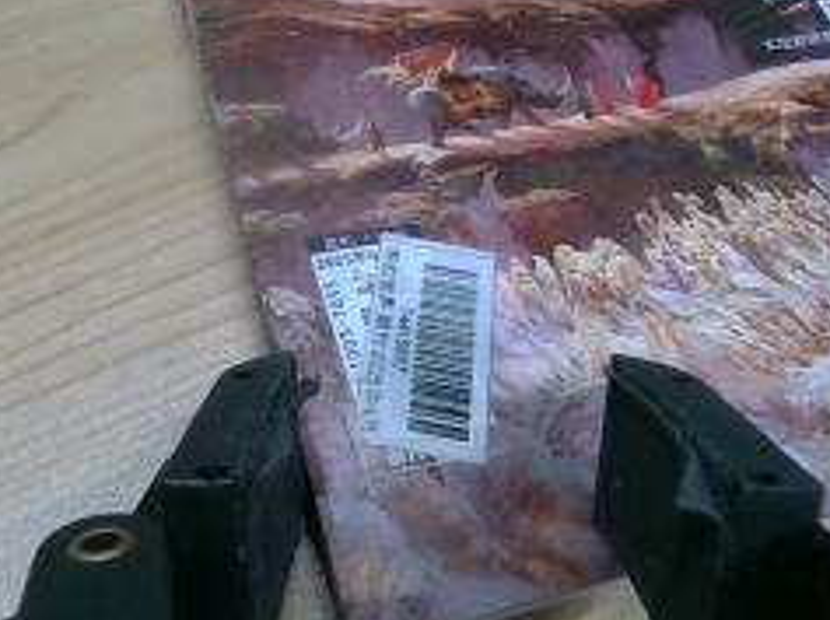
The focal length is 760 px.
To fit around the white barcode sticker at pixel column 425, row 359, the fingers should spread 1.7cm.
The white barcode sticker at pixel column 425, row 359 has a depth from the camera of 10.4cm.
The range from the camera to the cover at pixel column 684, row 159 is 14.7cm.
